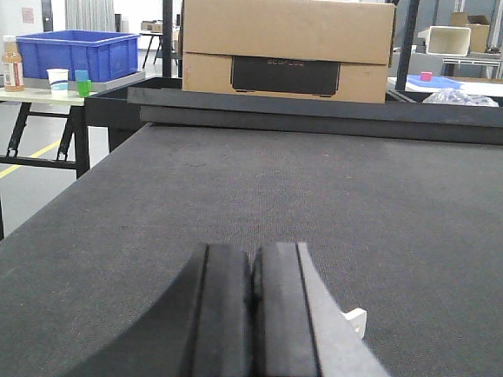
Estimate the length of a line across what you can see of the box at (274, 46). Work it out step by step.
True size ≈ 46.6 cm
Endpoints: (182, 42), (389, 53)
Size in the image = √((389 − 182)² + (53 − 42)²) = 207 px
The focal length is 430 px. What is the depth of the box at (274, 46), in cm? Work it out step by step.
Depth = focal length × true size / size in the image = 430 × 46.6 / 207 = 96.8 cm
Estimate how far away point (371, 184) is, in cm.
68.1
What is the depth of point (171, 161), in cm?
74.8
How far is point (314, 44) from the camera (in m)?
0.946
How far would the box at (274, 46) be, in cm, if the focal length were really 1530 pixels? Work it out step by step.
Depth = focal length × true size / size in the image = 1530 × 46.6 / 207 = 344.4 cm
